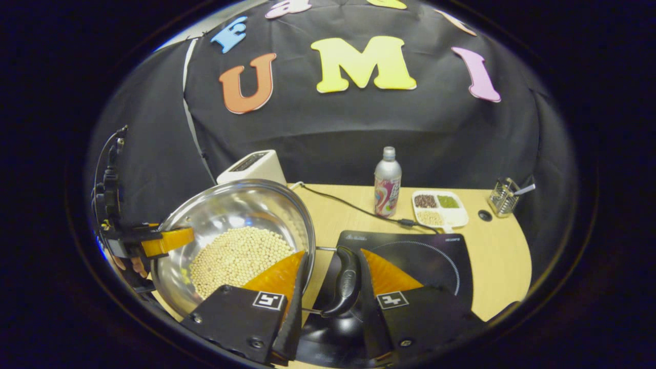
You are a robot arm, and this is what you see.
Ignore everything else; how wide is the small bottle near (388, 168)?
6.1 cm
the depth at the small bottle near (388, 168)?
34.5 cm
